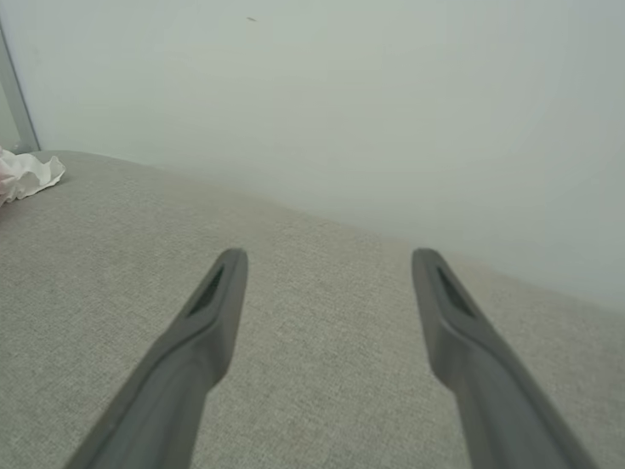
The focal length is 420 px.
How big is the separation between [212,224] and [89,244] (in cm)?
10.1

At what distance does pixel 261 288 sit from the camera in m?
0.298

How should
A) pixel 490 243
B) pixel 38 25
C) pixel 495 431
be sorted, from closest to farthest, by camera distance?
1. pixel 495 431
2. pixel 490 243
3. pixel 38 25

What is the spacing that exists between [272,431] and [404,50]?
1.311 ft

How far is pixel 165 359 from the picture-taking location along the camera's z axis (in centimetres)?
7.5

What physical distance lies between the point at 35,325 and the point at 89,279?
5.0 cm

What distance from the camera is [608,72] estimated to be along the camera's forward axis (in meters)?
0.361

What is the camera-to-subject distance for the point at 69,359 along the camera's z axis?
23.9 centimetres

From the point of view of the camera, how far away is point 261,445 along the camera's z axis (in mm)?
198

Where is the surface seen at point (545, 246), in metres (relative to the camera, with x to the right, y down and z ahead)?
(0.262, 0.013, 0.455)

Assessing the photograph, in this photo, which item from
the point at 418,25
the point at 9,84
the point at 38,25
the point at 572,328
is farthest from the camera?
the point at 9,84

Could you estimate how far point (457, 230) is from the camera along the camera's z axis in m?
0.500

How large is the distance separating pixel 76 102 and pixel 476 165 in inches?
28.40

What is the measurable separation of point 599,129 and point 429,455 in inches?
13.98

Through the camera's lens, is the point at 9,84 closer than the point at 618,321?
No

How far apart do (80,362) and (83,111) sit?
0.687 meters

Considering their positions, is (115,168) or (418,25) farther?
(115,168)

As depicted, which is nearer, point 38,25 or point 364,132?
point 364,132

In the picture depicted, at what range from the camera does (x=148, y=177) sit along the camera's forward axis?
1.624 ft

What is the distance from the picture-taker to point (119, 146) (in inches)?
30.33

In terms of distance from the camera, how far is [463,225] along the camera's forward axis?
494 millimetres

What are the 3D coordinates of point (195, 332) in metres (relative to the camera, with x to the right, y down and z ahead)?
(-0.022, 0.019, 0.079)

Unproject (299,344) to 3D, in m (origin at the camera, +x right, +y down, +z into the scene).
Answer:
(-0.008, 0.067, 0.254)
